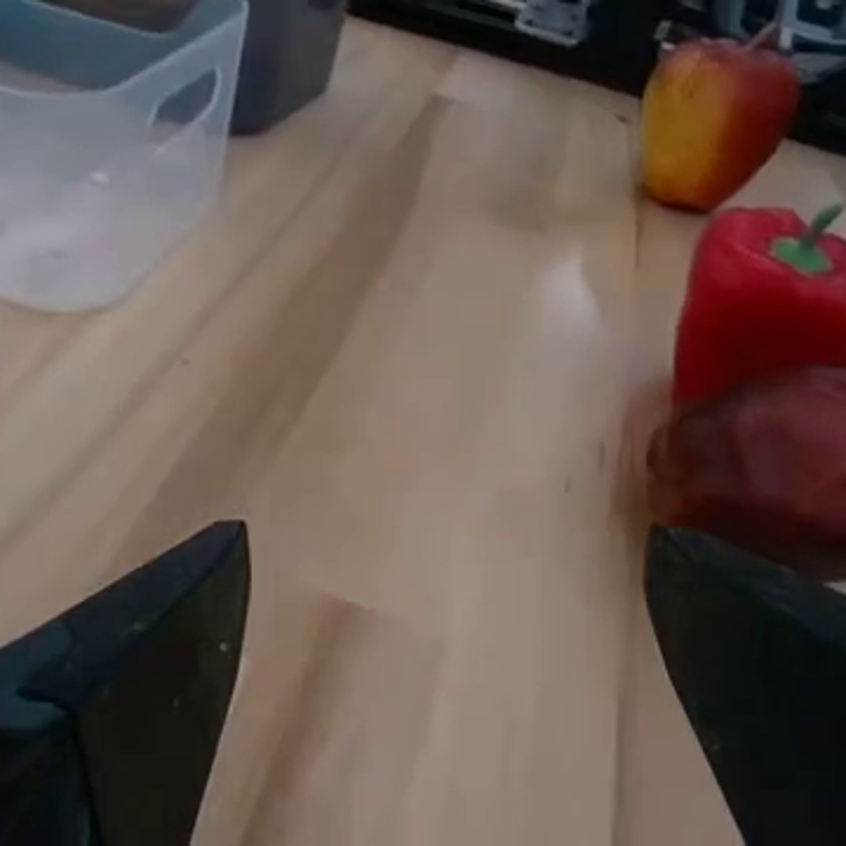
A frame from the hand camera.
Q1. After mirroring the image top-to-bottom, on which side of the gripper, right or left, would the red pepper at x=783, y=306 sit?
A1. right

Q2. From the camera's own point of view, is the red pepper at x=783, y=306 toward its right or left?
A2. right

